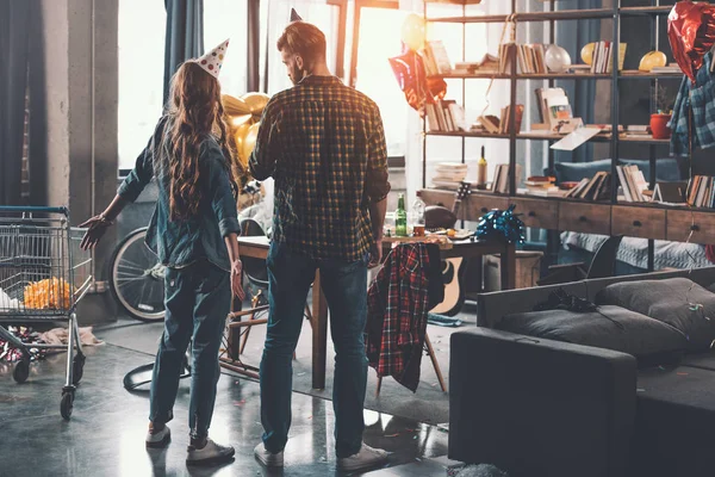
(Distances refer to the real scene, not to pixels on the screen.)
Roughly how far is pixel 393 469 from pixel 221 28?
4894mm

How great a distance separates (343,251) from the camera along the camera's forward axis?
3.84 meters

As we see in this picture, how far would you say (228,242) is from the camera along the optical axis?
3.95 meters

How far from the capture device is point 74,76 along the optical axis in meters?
6.82

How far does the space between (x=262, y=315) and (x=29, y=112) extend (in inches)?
83.4

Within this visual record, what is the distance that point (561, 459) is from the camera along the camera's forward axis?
3.53 m

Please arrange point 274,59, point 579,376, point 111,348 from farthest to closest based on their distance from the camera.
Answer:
point 274,59, point 111,348, point 579,376

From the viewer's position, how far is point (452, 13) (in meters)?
9.27

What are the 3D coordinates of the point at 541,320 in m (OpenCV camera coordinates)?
(0.67, 0.30, 3.88)

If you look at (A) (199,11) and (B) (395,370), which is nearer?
(B) (395,370)

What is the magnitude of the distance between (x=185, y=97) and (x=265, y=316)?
3620 millimetres

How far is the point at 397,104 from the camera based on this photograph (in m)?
9.09

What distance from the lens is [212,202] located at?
159 inches

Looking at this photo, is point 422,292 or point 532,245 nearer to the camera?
point 422,292

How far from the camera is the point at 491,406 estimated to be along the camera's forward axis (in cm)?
377

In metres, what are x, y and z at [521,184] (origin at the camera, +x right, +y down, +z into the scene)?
(1.50, -0.50, 9.67)

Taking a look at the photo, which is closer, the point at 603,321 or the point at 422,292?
the point at 603,321

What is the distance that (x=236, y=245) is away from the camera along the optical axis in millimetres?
3965

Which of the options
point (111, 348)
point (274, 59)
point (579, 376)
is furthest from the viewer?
point (274, 59)

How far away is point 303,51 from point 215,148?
53cm

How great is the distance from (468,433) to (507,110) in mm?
4109

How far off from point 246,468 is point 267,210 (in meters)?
3.93

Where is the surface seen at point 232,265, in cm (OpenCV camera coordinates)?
(-46, 10, 392)
